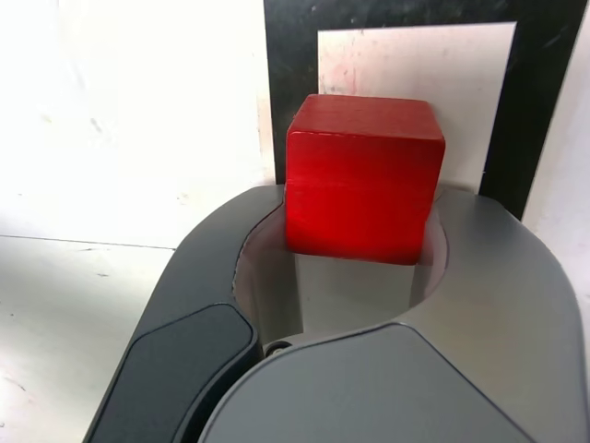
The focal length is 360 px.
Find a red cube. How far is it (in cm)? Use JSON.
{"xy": [362, 180], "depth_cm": 9.6}
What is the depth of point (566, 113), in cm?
11.9
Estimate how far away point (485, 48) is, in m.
0.114
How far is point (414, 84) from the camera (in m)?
0.123
